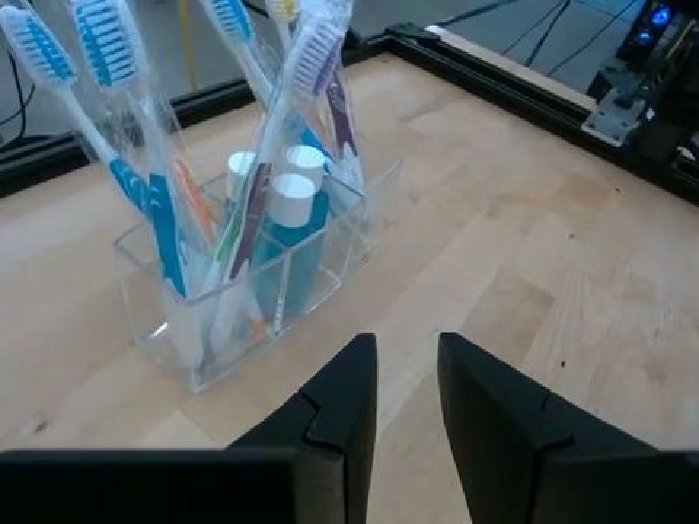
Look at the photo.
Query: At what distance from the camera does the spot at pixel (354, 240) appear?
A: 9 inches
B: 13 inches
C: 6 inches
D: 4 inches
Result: B: 13 inches
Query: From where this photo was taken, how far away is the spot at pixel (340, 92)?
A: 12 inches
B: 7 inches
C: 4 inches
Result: A: 12 inches
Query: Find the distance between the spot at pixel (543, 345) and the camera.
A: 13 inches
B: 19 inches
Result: A: 13 inches
